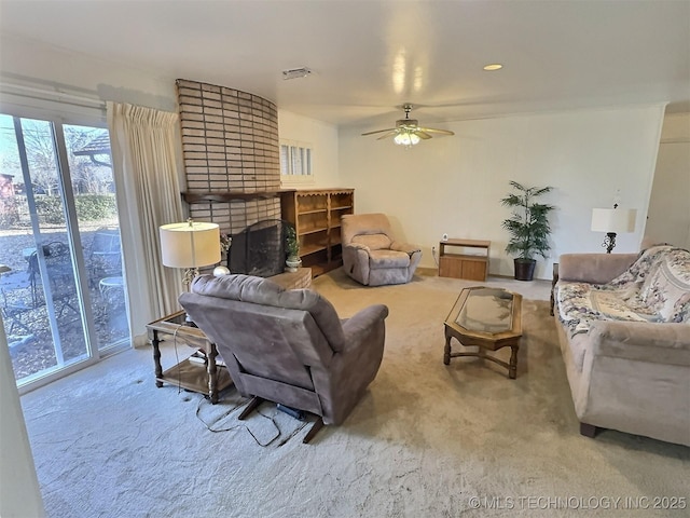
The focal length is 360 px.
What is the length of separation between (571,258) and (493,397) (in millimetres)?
2023

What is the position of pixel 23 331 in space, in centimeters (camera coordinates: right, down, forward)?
(-237, 54, 265)

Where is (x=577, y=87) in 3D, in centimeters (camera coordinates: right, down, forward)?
(238, -175, 368)

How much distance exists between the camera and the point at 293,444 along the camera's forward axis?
6.72 ft

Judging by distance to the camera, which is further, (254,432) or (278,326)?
(254,432)

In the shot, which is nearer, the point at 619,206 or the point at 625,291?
the point at 625,291

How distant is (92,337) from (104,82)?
80.6 inches

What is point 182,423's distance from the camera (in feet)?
7.34

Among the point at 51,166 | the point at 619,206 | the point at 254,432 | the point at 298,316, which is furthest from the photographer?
the point at 619,206

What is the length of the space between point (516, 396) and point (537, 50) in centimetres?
248

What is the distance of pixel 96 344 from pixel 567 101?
560 cm

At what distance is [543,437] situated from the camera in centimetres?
207

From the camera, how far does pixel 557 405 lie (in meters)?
2.37

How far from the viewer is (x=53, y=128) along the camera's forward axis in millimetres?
2633

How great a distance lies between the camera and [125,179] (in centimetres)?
297

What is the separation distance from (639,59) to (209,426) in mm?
4128

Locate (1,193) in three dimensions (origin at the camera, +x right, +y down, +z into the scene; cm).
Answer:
(-229, -44, 240)

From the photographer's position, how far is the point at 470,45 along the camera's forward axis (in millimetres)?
2518

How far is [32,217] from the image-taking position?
258 centimetres

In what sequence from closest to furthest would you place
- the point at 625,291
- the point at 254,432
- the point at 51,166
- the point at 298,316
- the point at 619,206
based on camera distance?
the point at 298,316 → the point at 254,432 → the point at 51,166 → the point at 625,291 → the point at 619,206

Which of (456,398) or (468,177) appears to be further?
(468,177)

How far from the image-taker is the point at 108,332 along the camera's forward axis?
3176mm

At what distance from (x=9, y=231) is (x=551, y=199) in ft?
19.6
